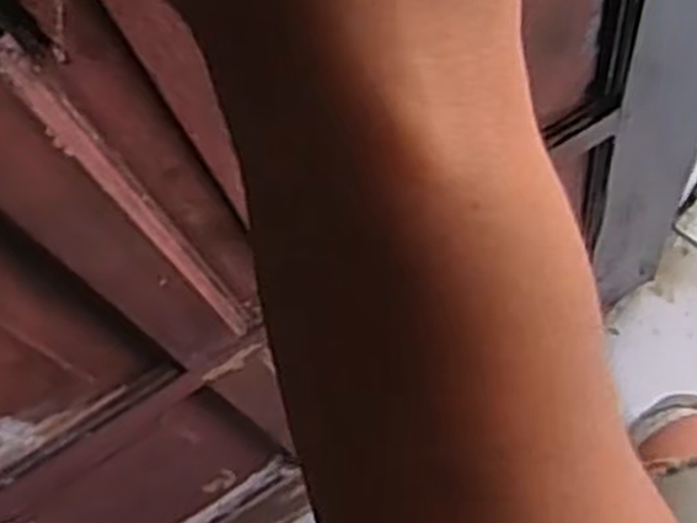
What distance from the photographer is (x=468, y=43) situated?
0.121m

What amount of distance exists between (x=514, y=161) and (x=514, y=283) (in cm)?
1.9

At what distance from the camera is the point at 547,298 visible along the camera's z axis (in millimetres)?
144

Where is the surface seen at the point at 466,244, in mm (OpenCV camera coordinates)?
(17, -2, 133)

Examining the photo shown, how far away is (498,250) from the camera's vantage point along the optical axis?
0.443 feet

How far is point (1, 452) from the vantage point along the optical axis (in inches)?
22.48

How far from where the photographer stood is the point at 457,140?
0.124 m

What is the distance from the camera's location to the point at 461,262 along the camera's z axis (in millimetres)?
135

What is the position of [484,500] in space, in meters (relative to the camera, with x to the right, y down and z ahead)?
(0.024, 0.041, 0.167)

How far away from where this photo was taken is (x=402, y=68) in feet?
0.384

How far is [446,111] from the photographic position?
122 millimetres

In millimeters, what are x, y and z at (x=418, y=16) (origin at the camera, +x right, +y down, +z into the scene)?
(9, -30, 115)

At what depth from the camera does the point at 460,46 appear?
0.394 feet
